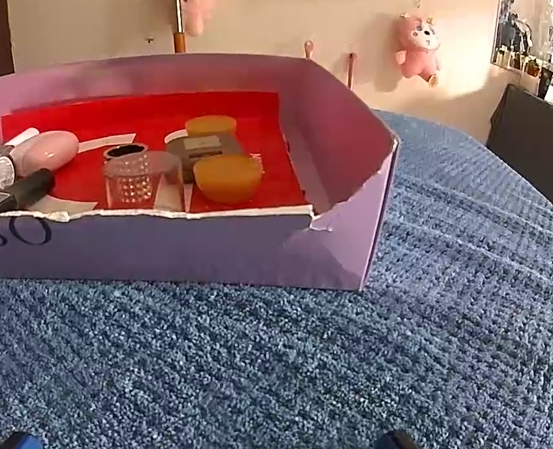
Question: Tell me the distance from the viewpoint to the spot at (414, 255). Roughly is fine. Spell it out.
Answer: Twenty centimetres

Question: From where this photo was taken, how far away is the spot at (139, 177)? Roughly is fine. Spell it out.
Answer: Eighteen centimetres

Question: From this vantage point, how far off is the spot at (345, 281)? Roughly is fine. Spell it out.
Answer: Seventeen centimetres

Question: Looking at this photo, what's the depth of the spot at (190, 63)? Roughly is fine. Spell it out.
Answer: Thirty-two centimetres

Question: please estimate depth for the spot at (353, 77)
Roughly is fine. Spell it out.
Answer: One hundred thirty-four centimetres

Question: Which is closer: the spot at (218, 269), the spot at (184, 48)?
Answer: The spot at (218, 269)

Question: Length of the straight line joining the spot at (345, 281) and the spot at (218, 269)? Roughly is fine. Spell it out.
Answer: Five centimetres

